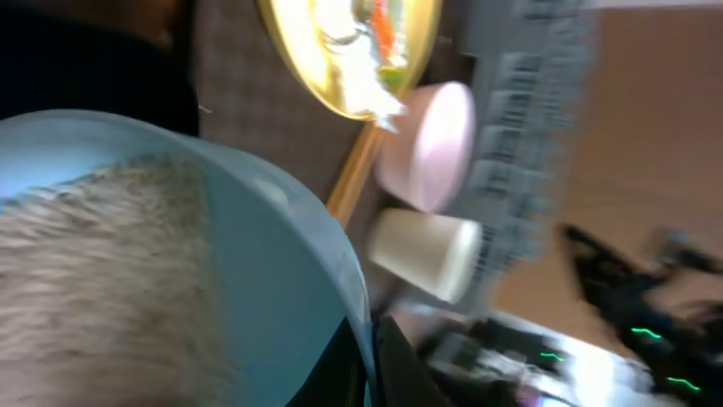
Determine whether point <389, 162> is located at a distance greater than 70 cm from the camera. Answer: no
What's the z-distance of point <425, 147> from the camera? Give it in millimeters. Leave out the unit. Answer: 377
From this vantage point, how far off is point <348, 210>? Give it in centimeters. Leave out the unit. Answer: 30.8
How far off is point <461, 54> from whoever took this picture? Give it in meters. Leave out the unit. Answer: 0.417
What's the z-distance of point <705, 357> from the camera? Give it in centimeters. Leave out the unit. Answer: 37.4
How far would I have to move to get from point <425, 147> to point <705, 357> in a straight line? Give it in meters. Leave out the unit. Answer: 0.360
